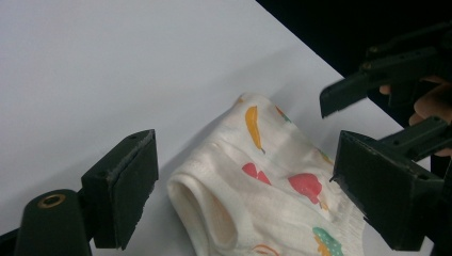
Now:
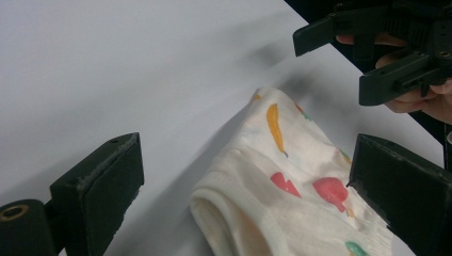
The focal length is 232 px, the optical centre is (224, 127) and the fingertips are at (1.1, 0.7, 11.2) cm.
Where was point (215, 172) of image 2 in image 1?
[190, 160]
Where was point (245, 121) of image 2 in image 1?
[224, 119]
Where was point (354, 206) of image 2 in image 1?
[328, 200]
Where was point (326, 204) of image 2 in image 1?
[299, 195]
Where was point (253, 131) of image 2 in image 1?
[230, 128]
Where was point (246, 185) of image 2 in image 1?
[218, 171]
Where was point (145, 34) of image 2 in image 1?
[138, 44]
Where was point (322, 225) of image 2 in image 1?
[289, 209]
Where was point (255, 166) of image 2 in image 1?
[228, 157]
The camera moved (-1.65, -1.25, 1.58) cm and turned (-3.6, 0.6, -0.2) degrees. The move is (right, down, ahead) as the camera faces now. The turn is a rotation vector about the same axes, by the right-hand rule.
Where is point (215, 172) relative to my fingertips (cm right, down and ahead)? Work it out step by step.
Same point in image 1: (190, 160)
Lens distortion: small
With the camera's turn undone = (190, 160) rotated by (3.6, -0.6, 0.2) degrees = (188, 145)
Shift in x = 188 - 215 = -27 px
Pixels from centre = 188 - 224 = -36 px
Depth = (focal length * move right - pixels from centre * move ahead) / shift = (232 * (-1.65) - (-36) * 1.58) / (-27) = (-382.8 - (-56.88)) / (-27) = -325.92 / (-27) = 12.1 cm
Right of the camera = (x - centre x) * depth / focal length = (215 - 224) * 12.1 / 232 = -0.5 cm
Down from the camera = (y - centre y) * depth / focal length = (172 - 127) * 12.1 / 232 = 2.3 cm
Offset = (right, down, depth) - fingertips = (-0.5, 2.3, 12.1) - (1.1, 0.7, 11.2) = (-1.6, 1.6, 0.9) cm
Between the fingers? no
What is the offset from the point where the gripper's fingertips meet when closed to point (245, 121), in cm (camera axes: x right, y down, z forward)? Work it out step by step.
Same point in image 1: (224, 119)
Lens distortion: small
With the camera's turn undone = (224, 119) rotated by (3.6, -0.6, 0.2) degrees = (222, 104)
Shift in x = 222 - 245 = -23 px
Pixels from centre = 222 - 224 = -2 px
Depth = (focal length * move right - pixels from centre * move ahead) / shift = (232 * (-1.65) - (-2) * 1.58) / (-23) = (-382.8 - (-3.16)) / (-23) = -379.64 / (-23) = 16.5 cm
Right of the camera = (x - centre x) * depth / focal length = (245 - 224) * 16.5 / 232 = 1.5 cm
Down from the camera = (y - centre y) * depth / focal length = (121 - 127) * 16.5 / 232 = -0.4 cm
Offset = (right, down, depth) - fingertips = (1.5, -0.4, 16.5) - (1.1, 0.7, 11.2) = (0.4, -1.1, 5.3) cm
Between the fingers? no
